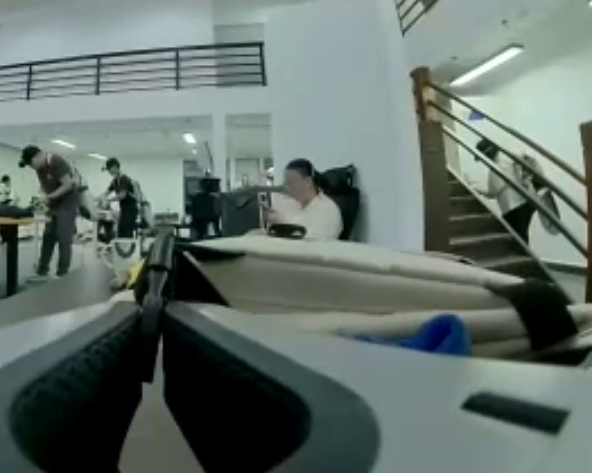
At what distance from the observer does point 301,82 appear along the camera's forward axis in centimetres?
319.0

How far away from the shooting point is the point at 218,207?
4087 mm

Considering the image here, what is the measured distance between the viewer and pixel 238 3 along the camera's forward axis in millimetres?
5533

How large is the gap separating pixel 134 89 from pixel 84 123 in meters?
1.105

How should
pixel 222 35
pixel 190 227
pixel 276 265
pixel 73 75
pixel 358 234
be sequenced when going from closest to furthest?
pixel 276 265 → pixel 358 234 → pixel 190 227 → pixel 73 75 → pixel 222 35

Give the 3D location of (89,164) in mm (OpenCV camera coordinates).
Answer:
(-4240, -1379, 6129)

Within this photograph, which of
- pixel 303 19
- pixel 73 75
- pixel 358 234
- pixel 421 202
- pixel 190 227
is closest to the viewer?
pixel 421 202

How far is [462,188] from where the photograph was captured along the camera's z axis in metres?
3.553

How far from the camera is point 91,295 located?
2.077 ft

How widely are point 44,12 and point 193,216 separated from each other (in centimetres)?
537.4

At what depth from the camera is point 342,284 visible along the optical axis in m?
0.198

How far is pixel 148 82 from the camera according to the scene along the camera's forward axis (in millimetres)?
5022

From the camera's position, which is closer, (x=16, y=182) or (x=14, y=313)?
(x=14, y=313)

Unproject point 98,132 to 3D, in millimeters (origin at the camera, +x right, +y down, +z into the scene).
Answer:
(-3540, -1822, 5311)

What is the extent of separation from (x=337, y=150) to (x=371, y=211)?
64.2 centimetres

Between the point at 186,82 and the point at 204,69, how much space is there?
406 millimetres

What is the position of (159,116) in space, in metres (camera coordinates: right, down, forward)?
(-2.179, -1.954, 5.096)

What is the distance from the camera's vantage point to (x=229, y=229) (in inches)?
130.47

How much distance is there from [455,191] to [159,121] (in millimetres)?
4438

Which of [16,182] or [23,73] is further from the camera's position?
[16,182]

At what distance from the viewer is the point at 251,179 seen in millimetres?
6386

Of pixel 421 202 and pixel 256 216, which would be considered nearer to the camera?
pixel 421 202

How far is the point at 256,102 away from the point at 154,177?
113.36 inches
